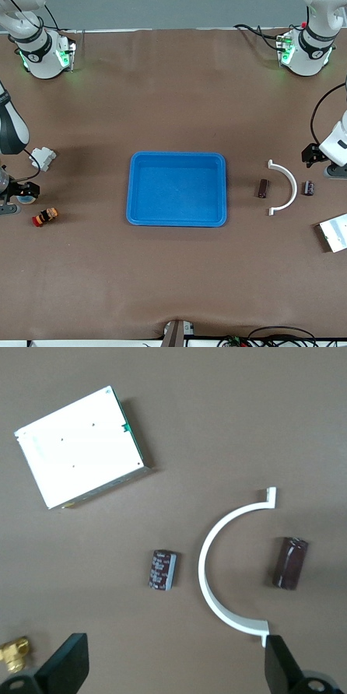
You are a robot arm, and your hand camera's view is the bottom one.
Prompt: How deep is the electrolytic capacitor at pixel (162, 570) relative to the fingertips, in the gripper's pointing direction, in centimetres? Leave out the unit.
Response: 20.9

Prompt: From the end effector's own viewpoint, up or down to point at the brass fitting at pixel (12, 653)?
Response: down

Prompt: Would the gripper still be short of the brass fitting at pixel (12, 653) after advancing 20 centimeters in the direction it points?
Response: Yes.

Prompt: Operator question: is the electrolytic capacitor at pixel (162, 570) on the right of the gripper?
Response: No.

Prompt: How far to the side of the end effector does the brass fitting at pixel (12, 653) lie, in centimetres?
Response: left 24.0

